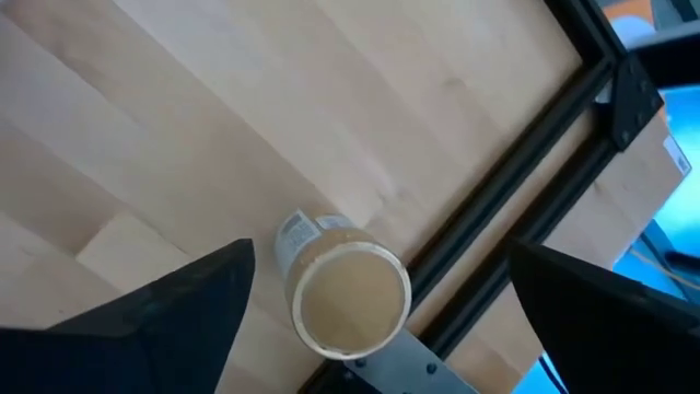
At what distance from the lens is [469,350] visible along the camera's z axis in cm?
32.3

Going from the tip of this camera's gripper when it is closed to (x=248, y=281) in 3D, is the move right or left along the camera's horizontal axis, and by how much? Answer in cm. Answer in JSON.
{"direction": "left", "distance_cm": 3.9}

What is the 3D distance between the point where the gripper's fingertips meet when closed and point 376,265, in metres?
0.060

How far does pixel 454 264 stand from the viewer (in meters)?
0.290

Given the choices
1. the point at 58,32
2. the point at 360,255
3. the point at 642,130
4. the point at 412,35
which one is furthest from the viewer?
the point at 642,130

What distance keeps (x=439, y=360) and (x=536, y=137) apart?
0.660 feet

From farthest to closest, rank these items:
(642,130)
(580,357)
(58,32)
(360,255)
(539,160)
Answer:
1. (642,130)
2. (539,160)
3. (58,32)
4. (360,255)
5. (580,357)

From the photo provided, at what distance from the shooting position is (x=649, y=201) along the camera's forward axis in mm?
355

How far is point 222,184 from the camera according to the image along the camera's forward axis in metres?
0.250

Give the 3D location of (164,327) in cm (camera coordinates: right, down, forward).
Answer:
(-3.3, 2.3, 6.3)

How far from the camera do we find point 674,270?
5.643ft

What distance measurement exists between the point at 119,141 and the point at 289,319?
172mm

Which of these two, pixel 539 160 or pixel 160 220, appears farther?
pixel 539 160

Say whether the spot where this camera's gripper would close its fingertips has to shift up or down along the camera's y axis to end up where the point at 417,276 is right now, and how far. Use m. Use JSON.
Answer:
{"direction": "down", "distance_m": 0.045}

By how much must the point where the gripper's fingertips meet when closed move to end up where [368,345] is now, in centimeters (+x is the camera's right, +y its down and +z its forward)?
(-0.2, 5.3, 6.1)

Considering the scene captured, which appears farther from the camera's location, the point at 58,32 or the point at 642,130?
the point at 642,130

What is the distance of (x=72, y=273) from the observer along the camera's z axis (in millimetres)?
233

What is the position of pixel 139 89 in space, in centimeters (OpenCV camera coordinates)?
(-13.5, -6.8, 22.8)

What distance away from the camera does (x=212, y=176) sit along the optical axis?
247mm

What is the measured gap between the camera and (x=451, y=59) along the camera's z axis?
0.281 m

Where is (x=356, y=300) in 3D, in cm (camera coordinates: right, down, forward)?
(0.3, 4.9, 16.9)

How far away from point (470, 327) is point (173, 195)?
25.6 centimetres

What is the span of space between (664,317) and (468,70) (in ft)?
0.848

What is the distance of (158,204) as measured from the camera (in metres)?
0.241

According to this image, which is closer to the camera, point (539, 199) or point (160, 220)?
point (160, 220)

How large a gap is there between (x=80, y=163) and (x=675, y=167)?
0.520m

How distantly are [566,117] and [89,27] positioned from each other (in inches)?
13.97
